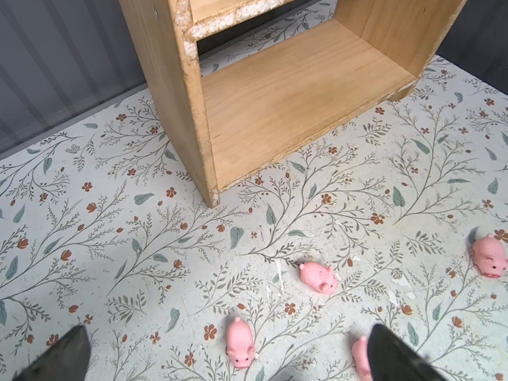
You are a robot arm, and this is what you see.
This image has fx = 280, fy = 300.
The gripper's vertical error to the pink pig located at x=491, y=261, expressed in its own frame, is 15cm down.
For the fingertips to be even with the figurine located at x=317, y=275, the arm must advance 20cm.
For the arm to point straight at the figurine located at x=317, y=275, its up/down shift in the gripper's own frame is 17cm down.
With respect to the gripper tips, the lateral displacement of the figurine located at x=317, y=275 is 12cm right.
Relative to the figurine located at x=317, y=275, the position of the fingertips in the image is lower.
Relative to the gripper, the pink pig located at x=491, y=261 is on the right.
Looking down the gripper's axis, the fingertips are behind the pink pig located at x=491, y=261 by 21cm.
